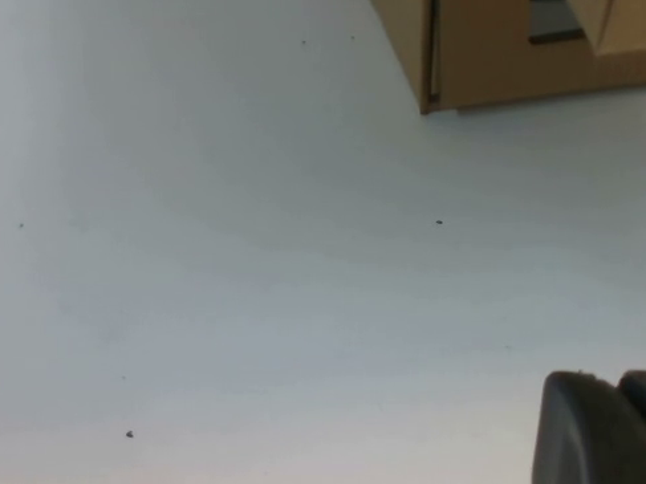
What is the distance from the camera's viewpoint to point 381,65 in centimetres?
49.5

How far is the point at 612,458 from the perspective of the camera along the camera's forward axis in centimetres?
8.2

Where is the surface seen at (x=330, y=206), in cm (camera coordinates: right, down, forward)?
(0.4, -1.7, 38.5)

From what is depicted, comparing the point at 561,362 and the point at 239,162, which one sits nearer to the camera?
the point at 561,362

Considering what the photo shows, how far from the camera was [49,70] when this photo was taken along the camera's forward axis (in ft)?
1.729

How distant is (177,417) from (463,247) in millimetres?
144

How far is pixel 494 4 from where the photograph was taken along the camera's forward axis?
0.406 meters

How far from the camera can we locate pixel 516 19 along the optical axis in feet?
1.354

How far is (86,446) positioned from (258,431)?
0.061 meters

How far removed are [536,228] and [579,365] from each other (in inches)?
3.19

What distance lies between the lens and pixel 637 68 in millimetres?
440

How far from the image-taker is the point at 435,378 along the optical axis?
0.296 metres

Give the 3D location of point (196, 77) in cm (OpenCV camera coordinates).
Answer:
(-7.8, -10.2, 50.3)

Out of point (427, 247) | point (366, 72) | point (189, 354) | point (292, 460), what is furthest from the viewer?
point (366, 72)

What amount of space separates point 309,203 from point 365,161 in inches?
1.74

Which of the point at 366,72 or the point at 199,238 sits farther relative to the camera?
the point at 366,72

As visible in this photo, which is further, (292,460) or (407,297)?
(407,297)

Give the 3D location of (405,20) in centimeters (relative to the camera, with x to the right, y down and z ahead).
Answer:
(4.6, -12.6, 46.4)

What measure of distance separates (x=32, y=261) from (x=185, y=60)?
206 millimetres

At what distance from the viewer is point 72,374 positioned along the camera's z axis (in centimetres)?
31.1

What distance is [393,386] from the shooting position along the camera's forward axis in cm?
29.4

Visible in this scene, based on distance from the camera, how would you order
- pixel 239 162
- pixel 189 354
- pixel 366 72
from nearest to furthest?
pixel 189 354 → pixel 239 162 → pixel 366 72

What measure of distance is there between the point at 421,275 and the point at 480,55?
0.464ft
